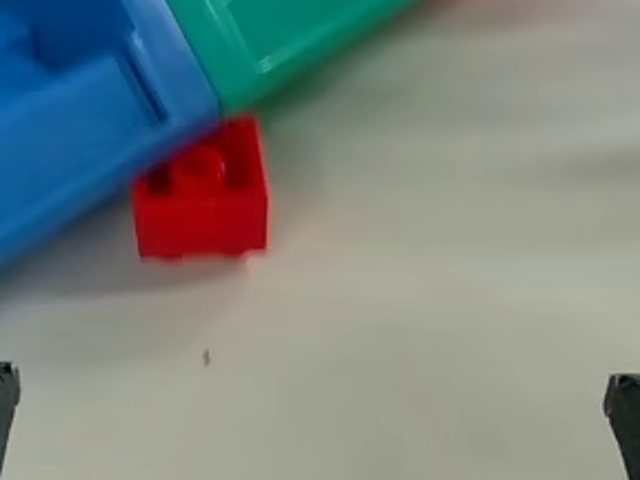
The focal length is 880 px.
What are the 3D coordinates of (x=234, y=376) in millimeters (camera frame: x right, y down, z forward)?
(-20, 31, 196)

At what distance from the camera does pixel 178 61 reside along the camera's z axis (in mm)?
216

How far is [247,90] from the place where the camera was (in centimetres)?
22.8

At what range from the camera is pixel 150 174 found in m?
0.219

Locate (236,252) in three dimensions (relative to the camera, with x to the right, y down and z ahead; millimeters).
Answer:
(-22, 3, 225)

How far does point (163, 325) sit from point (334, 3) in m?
0.105

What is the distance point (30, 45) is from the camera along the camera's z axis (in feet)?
0.793

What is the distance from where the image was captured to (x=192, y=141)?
0.220 meters

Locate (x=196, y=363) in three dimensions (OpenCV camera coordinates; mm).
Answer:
(-29, 28, 199)

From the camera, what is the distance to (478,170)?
0.253 meters

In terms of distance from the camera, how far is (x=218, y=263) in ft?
0.739

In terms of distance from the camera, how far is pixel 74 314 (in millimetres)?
211

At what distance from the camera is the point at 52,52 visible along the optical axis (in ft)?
0.790

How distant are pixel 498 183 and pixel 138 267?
100 millimetres
